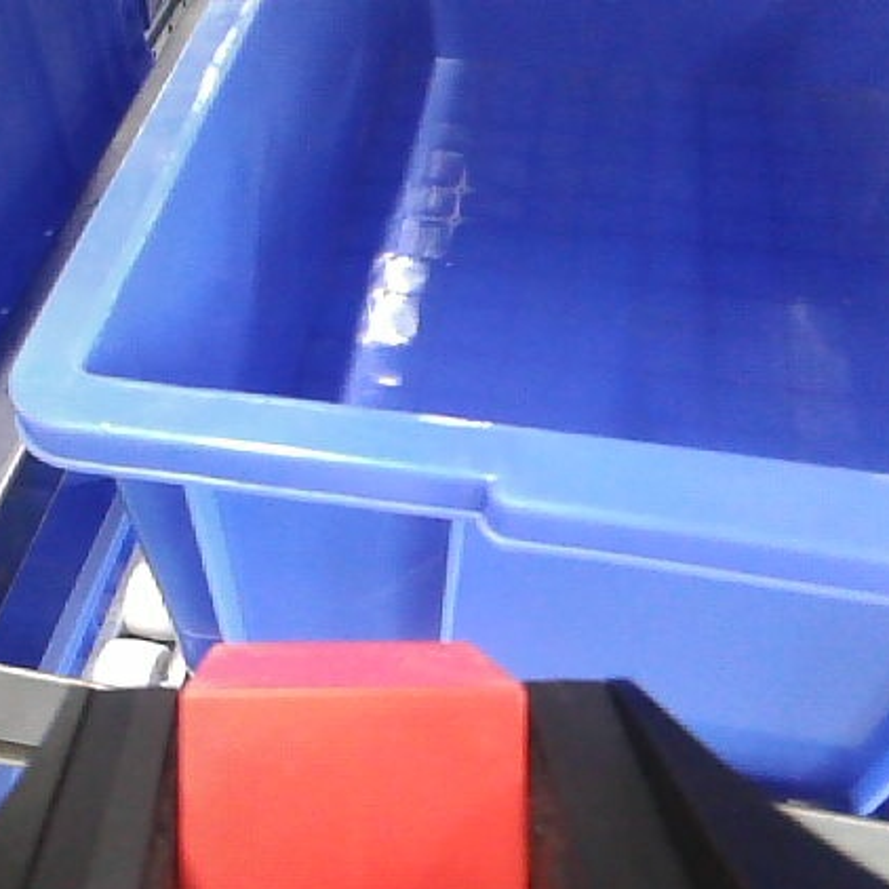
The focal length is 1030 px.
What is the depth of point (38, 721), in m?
0.387
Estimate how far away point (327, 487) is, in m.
0.239
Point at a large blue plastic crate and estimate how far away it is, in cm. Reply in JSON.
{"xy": [578, 253], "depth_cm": 52.9}
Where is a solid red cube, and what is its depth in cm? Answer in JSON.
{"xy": [350, 780], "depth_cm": 9.6}
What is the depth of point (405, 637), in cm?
31.4
